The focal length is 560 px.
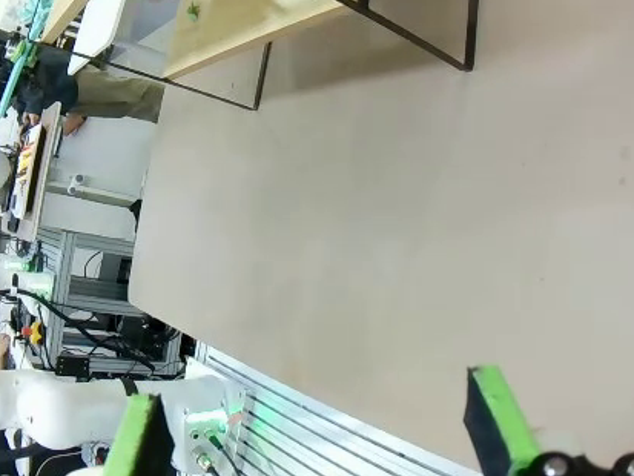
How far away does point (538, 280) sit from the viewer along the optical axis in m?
0.439

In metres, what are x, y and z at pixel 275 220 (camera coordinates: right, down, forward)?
(-0.056, -0.024, 0.748)

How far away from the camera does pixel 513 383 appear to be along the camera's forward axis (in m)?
0.441

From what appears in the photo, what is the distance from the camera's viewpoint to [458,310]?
500mm

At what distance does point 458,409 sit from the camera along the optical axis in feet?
1.577

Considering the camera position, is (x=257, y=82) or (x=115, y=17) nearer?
(x=257, y=82)

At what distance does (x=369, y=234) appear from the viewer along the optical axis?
606mm

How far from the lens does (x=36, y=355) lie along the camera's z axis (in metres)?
2.198

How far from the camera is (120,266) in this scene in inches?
117.58

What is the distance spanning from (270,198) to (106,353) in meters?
1.915

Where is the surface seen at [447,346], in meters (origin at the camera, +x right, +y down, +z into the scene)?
(0.122, 0.102, 0.502)

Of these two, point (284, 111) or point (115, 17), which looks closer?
point (284, 111)

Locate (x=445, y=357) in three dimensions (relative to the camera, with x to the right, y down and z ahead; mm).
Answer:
(121, 112, 502)

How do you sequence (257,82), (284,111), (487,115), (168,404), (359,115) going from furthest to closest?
(168,404) → (257,82) → (284,111) → (359,115) → (487,115)

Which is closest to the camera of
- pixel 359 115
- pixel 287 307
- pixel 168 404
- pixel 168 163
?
pixel 359 115

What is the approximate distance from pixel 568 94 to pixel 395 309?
271 millimetres

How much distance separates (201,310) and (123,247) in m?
1.758

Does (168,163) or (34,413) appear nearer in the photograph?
(34,413)

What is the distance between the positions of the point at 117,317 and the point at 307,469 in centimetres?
187.3

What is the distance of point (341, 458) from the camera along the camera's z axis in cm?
78.2

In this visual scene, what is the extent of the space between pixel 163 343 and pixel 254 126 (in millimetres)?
1911

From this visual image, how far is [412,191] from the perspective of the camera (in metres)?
0.566

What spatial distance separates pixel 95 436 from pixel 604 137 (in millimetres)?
864
